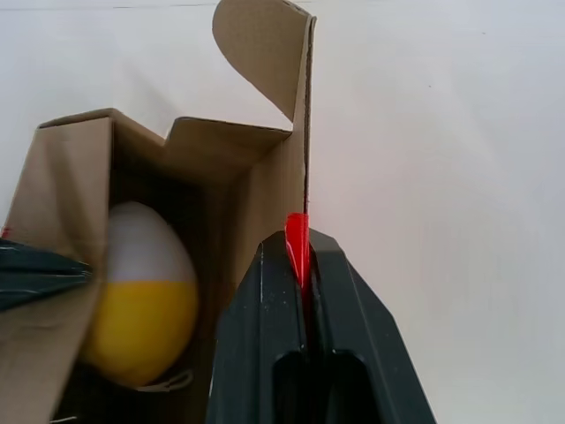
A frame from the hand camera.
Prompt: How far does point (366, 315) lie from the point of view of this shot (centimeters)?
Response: 6.1cm

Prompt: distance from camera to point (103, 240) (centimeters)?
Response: 11.9cm

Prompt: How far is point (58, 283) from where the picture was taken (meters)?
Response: 0.114m

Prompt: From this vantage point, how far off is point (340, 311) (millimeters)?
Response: 61mm

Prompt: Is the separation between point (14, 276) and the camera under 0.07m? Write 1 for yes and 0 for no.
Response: 0

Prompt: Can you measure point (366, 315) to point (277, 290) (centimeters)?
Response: 1.6cm

